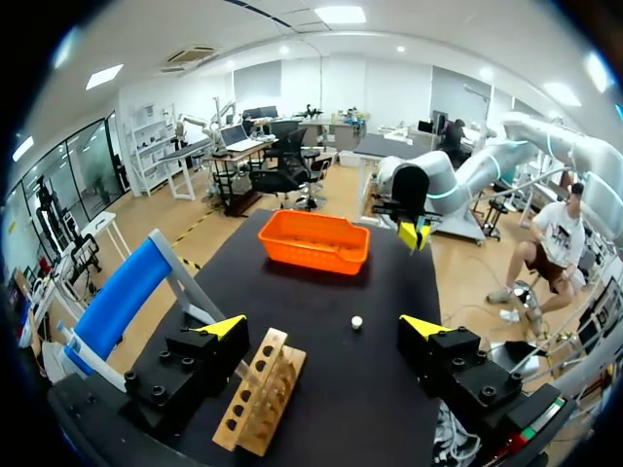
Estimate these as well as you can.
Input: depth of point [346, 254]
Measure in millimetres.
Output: 620mm
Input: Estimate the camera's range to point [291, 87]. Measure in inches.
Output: 163.5in
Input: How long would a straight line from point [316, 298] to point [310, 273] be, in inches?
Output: 3.3in
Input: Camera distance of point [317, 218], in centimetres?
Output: 62.6cm
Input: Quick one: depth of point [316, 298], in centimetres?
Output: 49.9cm
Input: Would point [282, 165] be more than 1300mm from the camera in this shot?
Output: Yes
